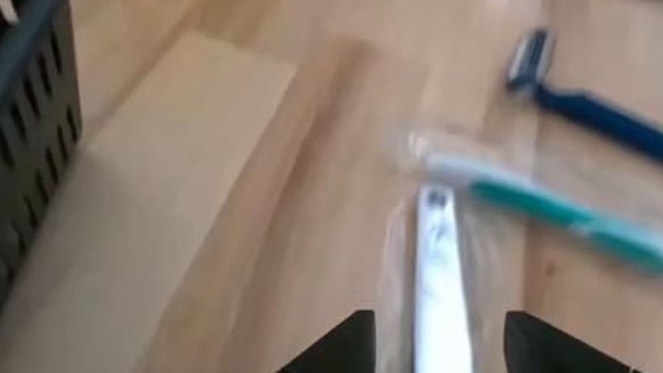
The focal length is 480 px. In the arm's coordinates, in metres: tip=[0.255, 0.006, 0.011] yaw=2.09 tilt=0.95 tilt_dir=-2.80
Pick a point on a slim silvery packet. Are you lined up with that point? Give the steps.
Slim silvery packet: at (440, 315)
Where the gripper would land, going straight down: (422, 364)
Error right in the image ≈ 0.006 m
Error up in the image ≈ 0.014 m
Image right, in the arm's axes = (cos(yaw), sin(yaw)) = (cos(2.09), sin(2.09)) = (-0.496, 0.868)
Image up, in the arm's axes = (-sin(yaw), cos(yaw)) = (-0.868, -0.496)
Move = error right × image right + error up × image up = 0.006 × (-0.496, 0.868) + 0.014 × (-0.868, -0.496) = (-0.015, -0.002) m
New position = tip + move = (0.255, 0.006) + (-0.015, -0.002) = (0.240, 0.004) m
Length of the move = √((-0.015)² + (-0.002)²) = 0.015 m
Lined up (within 0.02 m)? 0.015 < 0.02, so yes
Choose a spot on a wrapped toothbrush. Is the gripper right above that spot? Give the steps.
Wrapped toothbrush: at (619, 248)
Where the gripper would land, going straight down: (422, 364)
Error right in the image ≈ 0.072 m
Error up in the image ≈ 0.048 m
Image right, in the arm's axes = (cos(yaw), sin(yaw)) = (cos(2.09), sin(2.09)) = (-0.496, 0.868)
Image up, in the arm's axes = (-sin(yaw), cos(yaw)) = (-0.868, -0.496)
Move = error right × image right + error up × image up = 0.072 × (-0.496, 0.868) + 0.048 × (-0.868, -0.496) = (-0.077, 0.039) m
New position = tip + move = (0.255, 0.006) + (-0.077, 0.039) = (0.178, 0.045) m
Length of the move = √((-0.077)² + 0.039²) = 0.086 m
Lined up (within 0.02 m)? 0.086 ≥ 0.02, so no
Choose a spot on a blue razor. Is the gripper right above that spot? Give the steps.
Blue razor: at (641, 122)
Where the gripper would land, going straight down: (422, 364)
Error right in the image ≈ 0.093 m
Error up in the image ≈ 0.107 m
Image right, in the arm's axes = (cos(yaw), sin(yaw)) = (cos(2.09), sin(2.09)) = (-0.496, 0.868)
Image up, in the arm's axes = (-sin(yaw), cos(yaw)) = (-0.868, -0.496)
Move = error right × image right + error up × image up = 0.093 × (-0.496, 0.868) + 0.107 × (-0.868, -0.496) = (-0.139, 0.028) m
New position = tip + move = (0.255, 0.006) + (-0.139, 0.028) = (0.116, 0.034) m
Length of the move = √((-0.139)² + 0.028²) = 0.142 m
Lined up (within 0.02 m)? 0.142 ≥ 0.02, so no
